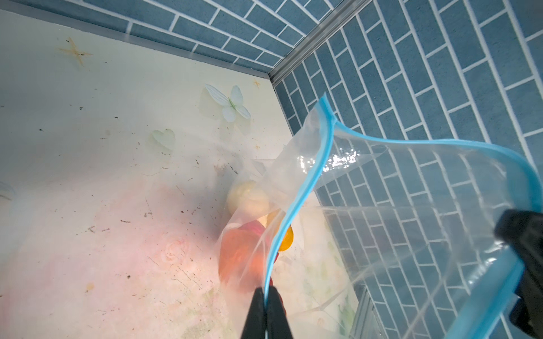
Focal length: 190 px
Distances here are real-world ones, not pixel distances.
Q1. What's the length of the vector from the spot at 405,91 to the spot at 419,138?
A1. 113mm.

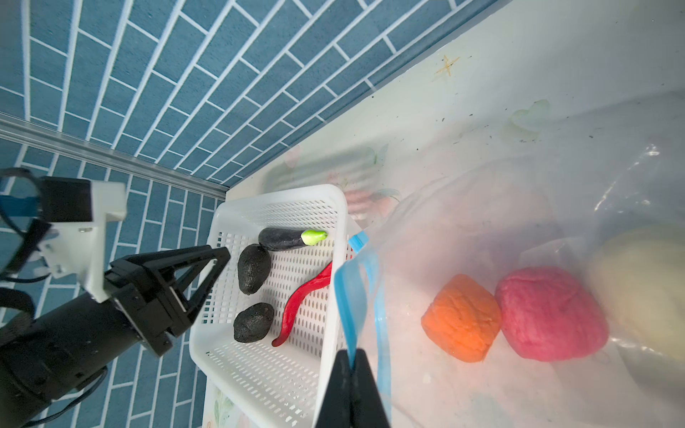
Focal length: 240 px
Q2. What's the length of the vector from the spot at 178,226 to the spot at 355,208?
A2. 546mm.

